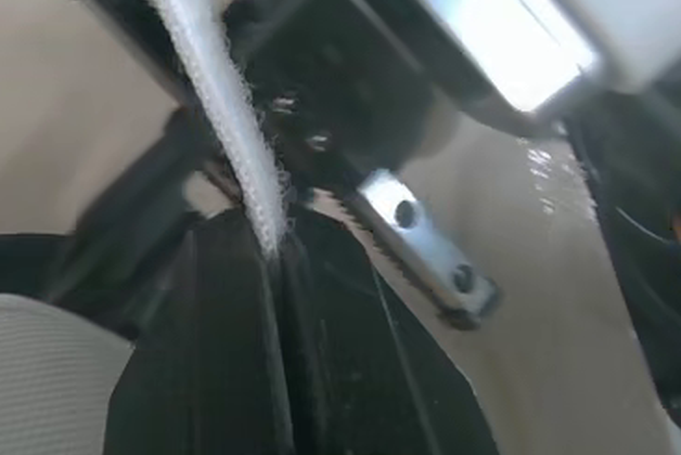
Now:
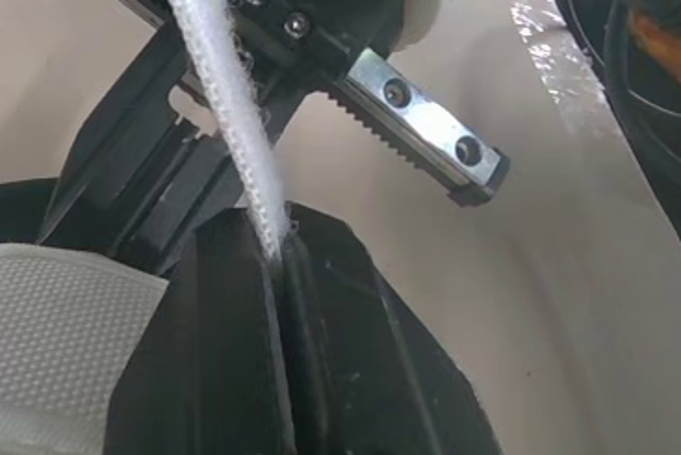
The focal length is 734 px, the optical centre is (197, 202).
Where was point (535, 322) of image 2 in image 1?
[508, 447]
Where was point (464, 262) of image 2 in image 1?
hidden
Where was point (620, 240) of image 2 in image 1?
[599, 370]
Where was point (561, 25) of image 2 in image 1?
[568, 134]
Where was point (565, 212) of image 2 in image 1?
[549, 333]
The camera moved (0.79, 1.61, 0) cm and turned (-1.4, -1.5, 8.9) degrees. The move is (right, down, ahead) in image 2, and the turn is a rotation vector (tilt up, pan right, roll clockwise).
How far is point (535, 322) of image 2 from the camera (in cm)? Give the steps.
Same point in image 1: (508, 447)
Lens distortion: small
Corrected for the turn = (508, 447) rotated by (1.4, 1.5, -8.9) degrees = (562, 378)
Disparity in y = 378 − 322 = 56 px
Pixels from centre = 378 − 202 = 176 px
Depth = (focal length × move down − pixels from centre × move ahead) ÷ disparity = (734 × 1.61 − 176 × 0) ÷ 56 = (1181.74 − 0) ÷ 56 = 1181.74 ÷ 56 = 21.1 cm
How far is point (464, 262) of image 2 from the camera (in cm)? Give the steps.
Same point in image 1: hidden, so can't triangulate
Estimated depth ≈ 21.6 cm
